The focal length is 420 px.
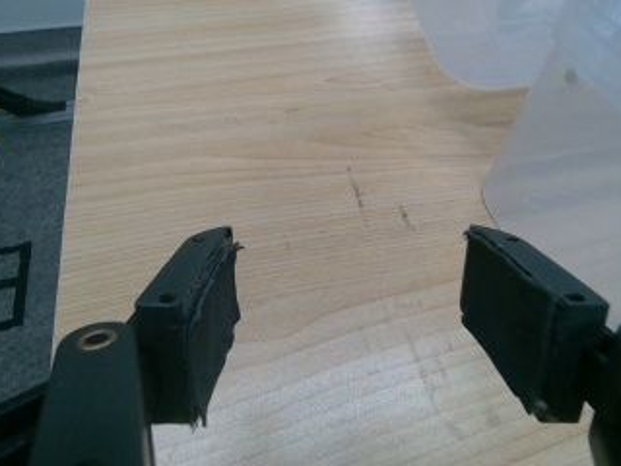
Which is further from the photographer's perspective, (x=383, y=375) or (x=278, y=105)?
(x=278, y=105)

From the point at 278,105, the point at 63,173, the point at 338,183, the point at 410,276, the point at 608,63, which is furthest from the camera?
the point at 63,173

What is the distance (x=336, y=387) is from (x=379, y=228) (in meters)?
0.08

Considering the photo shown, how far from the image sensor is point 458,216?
224 mm

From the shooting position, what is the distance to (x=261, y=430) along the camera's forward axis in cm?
16.0

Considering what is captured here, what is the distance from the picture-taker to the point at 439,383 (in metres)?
0.17

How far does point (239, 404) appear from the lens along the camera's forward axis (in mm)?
165

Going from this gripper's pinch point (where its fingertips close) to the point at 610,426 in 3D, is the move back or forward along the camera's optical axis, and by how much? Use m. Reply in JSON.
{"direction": "back", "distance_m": 0.049}

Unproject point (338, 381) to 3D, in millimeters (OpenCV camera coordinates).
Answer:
(12, 61, 172)

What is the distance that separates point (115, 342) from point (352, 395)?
0.12m

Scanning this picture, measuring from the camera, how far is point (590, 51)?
0.485 ft

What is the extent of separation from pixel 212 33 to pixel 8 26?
1.25 meters

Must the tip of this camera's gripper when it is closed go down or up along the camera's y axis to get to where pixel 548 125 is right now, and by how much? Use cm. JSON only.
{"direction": "up", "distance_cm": 5.3}

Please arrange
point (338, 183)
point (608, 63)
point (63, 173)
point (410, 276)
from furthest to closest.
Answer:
point (63, 173) → point (338, 183) → point (410, 276) → point (608, 63)

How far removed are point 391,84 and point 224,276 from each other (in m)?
0.24

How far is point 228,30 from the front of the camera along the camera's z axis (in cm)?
31.3

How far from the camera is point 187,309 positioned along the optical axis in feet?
0.23

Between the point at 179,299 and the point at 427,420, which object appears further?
the point at 427,420

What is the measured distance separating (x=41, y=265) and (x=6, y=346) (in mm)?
169

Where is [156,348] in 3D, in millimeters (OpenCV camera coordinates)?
(-26, 20, 71)

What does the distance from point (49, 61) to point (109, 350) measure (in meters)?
1.48

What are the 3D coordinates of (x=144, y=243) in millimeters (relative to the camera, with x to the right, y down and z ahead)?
(-81, 5, 205)

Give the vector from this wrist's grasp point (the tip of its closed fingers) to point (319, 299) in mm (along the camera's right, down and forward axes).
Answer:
(-5, 23, 79)

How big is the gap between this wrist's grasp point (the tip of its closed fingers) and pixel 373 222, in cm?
10.9

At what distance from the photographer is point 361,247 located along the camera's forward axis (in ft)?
0.69

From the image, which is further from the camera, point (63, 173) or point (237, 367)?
point (63, 173)

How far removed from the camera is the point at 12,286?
0.82 m
